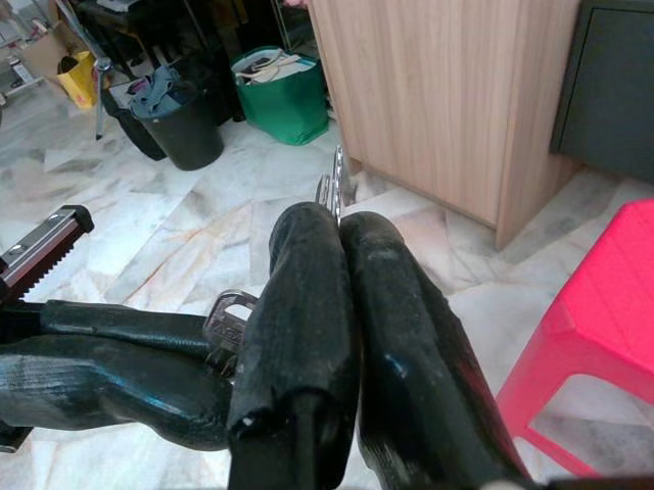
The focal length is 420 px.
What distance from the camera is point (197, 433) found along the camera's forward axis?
11.0cm

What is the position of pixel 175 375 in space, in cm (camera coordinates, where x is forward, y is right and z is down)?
(11.7, -4.3, 3.9)

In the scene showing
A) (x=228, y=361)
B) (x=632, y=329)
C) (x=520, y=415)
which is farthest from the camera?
(x=520, y=415)

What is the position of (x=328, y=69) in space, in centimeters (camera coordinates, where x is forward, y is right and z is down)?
(112.4, 0.3, -46.4)

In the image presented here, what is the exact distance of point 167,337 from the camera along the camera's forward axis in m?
0.126

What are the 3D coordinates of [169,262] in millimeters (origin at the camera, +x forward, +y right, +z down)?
(1371, -530, 81)

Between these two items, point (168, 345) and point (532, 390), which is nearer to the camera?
point (168, 345)

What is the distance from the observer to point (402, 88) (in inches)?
37.44

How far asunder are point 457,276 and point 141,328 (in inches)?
39.13

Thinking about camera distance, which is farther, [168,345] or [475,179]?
[475,179]

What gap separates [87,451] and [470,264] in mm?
1050

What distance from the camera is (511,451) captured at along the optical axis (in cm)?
6.6

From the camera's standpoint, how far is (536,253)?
3.379ft

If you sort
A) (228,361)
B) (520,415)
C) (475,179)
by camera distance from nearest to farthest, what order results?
1. (228,361)
2. (520,415)
3. (475,179)

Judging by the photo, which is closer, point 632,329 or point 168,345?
point 168,345

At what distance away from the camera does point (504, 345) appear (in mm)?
898

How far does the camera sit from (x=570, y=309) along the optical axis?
1.560 feet

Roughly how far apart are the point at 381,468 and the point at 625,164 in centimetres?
100.2

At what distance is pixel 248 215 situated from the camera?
1.404 metres

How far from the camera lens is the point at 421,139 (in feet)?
3.329

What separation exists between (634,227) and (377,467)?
0.601 meters

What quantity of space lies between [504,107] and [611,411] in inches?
24.17

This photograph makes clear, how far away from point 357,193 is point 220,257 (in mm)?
487
